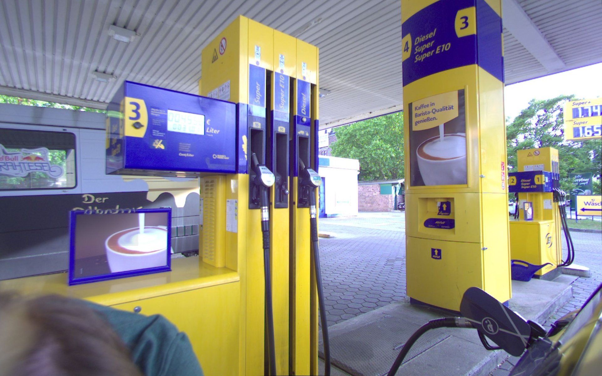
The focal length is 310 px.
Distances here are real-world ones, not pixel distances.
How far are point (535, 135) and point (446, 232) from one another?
1426cm

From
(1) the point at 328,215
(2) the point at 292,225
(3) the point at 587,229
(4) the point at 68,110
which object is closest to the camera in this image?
(4) the point at 68,110

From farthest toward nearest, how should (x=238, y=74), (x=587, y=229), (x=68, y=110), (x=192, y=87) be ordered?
(x=587, y=229), (x=68, y=110), (x=238, y=74), (x=192, y=87)

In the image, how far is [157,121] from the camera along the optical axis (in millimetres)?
1204

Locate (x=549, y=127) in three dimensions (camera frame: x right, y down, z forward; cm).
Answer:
(2023, -436, 2496)

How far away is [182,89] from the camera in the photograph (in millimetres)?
1456

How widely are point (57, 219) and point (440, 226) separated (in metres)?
17.4

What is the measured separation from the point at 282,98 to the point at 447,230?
15.7 metres

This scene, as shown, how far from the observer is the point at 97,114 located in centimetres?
468

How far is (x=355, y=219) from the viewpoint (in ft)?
71.6

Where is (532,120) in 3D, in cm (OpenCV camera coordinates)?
(1809, -471, 2391)

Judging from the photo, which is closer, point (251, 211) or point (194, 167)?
point (194, 167)

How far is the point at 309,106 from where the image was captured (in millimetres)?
2026

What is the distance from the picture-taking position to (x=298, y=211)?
35.1 feet

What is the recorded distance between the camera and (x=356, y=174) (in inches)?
1011

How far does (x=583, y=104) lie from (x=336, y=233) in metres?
15.3

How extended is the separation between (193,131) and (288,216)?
898 cm

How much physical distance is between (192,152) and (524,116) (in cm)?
2931

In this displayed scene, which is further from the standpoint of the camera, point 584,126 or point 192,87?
point 584,126

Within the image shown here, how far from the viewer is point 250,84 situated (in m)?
1.71

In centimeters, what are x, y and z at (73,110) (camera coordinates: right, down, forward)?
(-324, -104, 453)

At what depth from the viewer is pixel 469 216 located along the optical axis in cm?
325

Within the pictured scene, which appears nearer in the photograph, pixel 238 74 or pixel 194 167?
pixel 194 167
